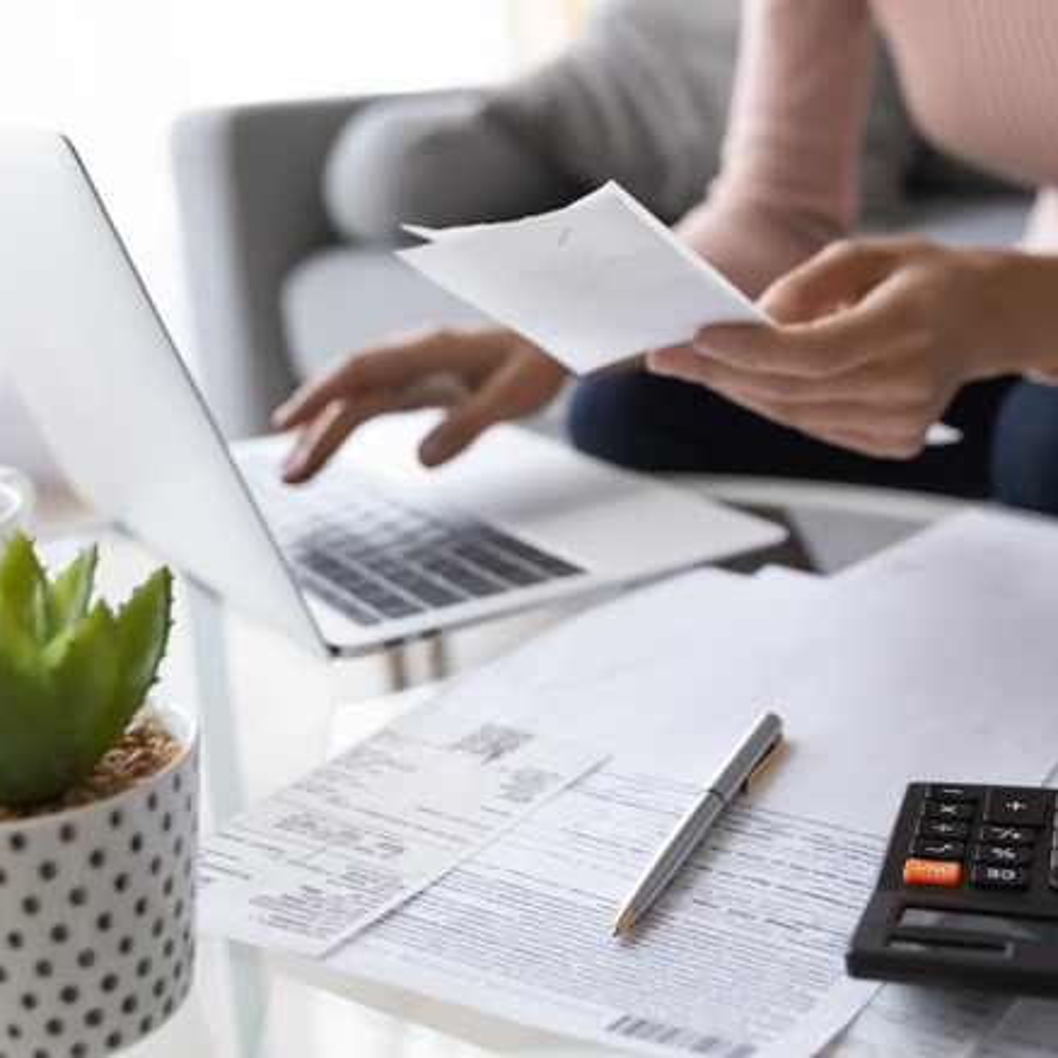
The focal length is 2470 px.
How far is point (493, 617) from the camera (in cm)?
101.1
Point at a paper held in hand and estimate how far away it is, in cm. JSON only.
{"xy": [593, 283], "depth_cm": 90.8}
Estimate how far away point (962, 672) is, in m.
0.949
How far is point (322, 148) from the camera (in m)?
2.194
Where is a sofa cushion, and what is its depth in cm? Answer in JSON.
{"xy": [433, 170], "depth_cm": 206.2}
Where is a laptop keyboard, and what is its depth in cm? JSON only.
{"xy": [392, 549], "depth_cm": 108.1}
